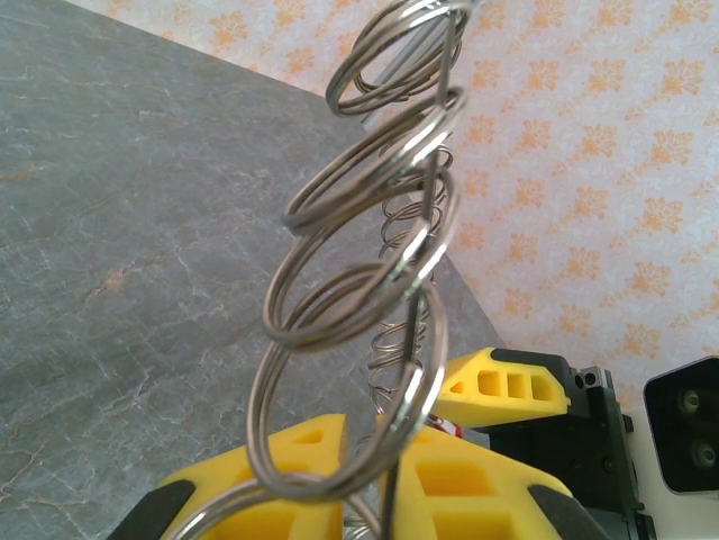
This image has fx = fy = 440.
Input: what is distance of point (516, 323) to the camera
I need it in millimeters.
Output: 761 millimeters
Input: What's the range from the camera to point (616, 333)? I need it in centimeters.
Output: 67.4 centimeters
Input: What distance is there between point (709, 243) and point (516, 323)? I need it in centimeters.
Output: 29.2 centimeters
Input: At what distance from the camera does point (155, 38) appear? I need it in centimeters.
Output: 53.5 centimeters
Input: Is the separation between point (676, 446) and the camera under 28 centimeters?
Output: yep
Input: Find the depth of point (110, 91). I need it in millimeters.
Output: 428 millimeters
